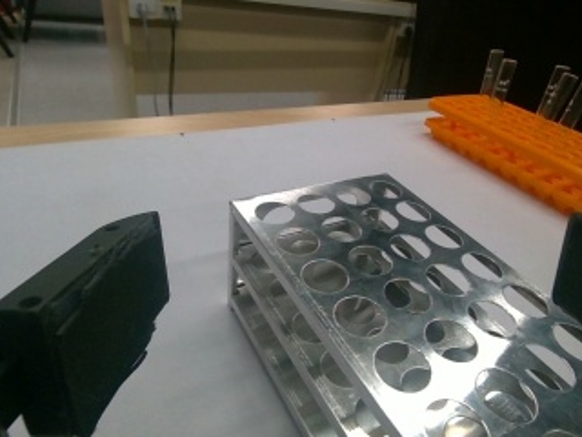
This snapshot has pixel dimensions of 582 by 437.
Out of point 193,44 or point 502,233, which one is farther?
point 193,44

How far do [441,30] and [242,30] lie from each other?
75.7 cm

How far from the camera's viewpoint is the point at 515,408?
11.6 cm

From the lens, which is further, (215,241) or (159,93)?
(159,93)

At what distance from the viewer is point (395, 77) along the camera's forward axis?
6.285ft

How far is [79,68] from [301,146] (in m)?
2.981

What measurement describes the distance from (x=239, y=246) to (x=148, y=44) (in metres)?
1.442

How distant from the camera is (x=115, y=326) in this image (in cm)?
7.2

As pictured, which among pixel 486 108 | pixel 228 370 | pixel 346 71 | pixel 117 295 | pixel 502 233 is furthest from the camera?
pixel 346 71

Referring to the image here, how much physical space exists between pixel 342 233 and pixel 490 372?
84 millimetres

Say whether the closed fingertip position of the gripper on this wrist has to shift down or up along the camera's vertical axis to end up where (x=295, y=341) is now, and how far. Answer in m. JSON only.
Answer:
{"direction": "down", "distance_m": 0.044}

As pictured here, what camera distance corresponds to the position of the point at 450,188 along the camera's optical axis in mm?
395

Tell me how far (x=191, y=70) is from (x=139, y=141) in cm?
124.5

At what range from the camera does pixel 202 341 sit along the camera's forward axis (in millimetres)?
212

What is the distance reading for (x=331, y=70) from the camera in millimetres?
1796

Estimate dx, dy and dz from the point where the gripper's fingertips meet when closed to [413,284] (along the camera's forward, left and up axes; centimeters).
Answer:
(4.7, -3.2, -2.1)

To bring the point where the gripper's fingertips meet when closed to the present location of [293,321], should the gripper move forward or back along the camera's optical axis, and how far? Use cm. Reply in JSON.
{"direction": "forward", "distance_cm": 5.8}

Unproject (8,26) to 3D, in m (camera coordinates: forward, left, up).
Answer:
(3.237, 2.227, 1.518)

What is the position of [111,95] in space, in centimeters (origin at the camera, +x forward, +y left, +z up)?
(244.3, 107.8, 74.3)

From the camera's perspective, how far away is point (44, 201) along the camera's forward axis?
0.981 feet

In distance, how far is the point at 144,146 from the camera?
393mm

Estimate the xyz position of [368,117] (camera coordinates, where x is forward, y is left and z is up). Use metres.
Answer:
(0.546, -0.109, 0.142)

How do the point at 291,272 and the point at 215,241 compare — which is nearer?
the point at 291,272

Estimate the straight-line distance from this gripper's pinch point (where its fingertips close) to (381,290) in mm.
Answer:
51

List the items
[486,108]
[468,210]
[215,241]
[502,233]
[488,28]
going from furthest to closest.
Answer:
[488,28], [486,108], [468,210], [502,233], [215,241]

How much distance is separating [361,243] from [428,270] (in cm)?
3.2

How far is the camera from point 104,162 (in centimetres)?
35.7
